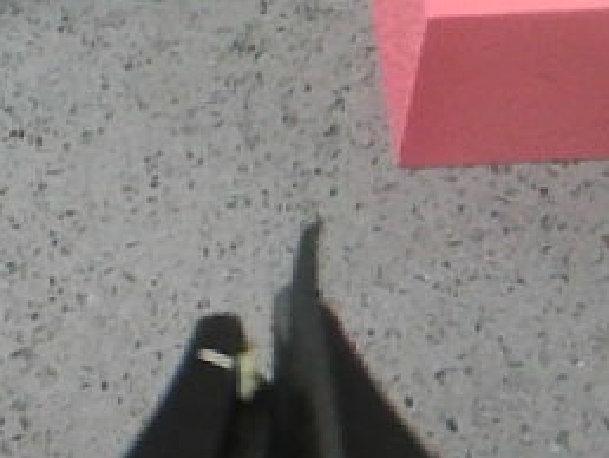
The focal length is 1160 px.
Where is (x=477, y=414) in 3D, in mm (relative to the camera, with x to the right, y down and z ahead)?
(37, 39, 261)

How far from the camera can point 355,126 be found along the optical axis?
296mm

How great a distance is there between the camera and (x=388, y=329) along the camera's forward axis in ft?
0.884

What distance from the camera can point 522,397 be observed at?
10.35 inches

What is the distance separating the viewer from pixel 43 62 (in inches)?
11.94

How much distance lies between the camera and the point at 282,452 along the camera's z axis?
0.105 meters

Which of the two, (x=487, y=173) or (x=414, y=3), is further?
(x=487, y=173)

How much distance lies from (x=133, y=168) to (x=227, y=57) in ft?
0.137

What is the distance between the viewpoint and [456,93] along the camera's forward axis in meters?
0.264

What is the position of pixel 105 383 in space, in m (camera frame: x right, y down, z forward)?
(-0.044, 0.034, 0.260)

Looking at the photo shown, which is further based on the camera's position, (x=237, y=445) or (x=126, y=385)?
(x=126, y=385)

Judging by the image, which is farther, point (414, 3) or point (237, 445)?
point (414, 3)

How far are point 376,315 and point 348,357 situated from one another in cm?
16.9

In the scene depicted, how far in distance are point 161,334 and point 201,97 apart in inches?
2.60

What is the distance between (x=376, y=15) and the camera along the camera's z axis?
308 mm

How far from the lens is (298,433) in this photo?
0.096 meters

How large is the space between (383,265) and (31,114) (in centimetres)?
9.8

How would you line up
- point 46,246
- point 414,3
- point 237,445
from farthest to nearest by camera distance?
point 46,246 → point 414,3 → point 237,445

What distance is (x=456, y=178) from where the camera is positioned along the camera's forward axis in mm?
290

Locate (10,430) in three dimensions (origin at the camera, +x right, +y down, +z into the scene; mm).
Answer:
(-63, 43, 254)

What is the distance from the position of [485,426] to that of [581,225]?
5.7 centimetres

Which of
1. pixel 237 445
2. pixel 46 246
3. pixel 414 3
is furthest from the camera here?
pixel 46 246

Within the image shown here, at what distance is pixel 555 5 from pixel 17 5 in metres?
0.150
